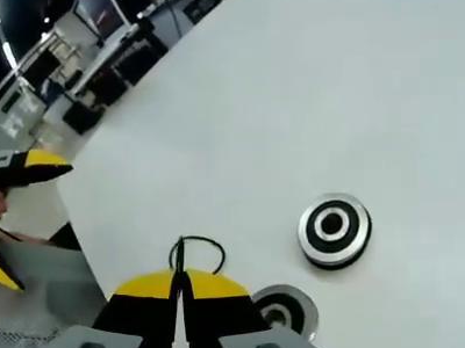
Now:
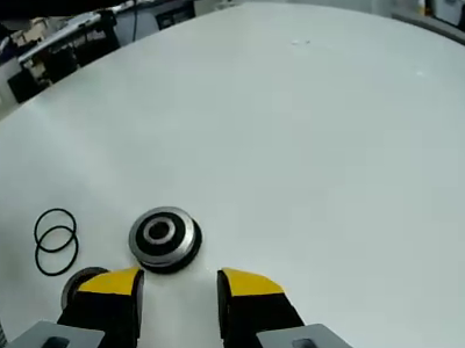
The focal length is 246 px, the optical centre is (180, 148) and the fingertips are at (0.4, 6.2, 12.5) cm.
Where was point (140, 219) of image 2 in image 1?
[305, 218]
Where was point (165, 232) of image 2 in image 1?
[339, 225]
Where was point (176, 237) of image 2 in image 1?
[352, 225]
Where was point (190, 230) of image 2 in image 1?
[362, 212]
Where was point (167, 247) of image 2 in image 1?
[347, 239]
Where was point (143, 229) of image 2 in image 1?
[313, 225]
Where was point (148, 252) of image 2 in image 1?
[328, 251]
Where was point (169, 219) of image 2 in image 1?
[339, 209]
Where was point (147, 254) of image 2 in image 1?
[327, 254]
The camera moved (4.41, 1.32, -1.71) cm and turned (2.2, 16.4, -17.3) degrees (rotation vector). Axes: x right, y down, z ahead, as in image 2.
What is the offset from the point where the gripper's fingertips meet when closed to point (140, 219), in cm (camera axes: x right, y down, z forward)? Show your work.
In image 1: (305, 218)
Lens distortion: too large to triangulate
Depth ~ 15.2 cm
Right of the camera ~ -2.6 cm
Down from the camera ~ 4.6 cm
From the fingertips = (right, down, depth) - fingertips = (-2.6, 4.6, 15.2) - (0.4, 6.2, 12.5) = (-3.0, -1.6, 2.7) cm
Between the fingers? no
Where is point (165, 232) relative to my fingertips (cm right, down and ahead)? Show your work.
In image 1: (339, 225)
Lens distortion: too large to triangulate
Depth ~ 14.0 cm
Right of the camera ~ -0.9 cm
Down from the camera ~ 5.0 cm
From the fingertips = (right, down, depth) - fingertips = (-0.9, 5.0, 14.0) - (0.4, 6.2, 12.5) = (-1.3, -1.2, 1.5) cm
Between the fingers? maybe
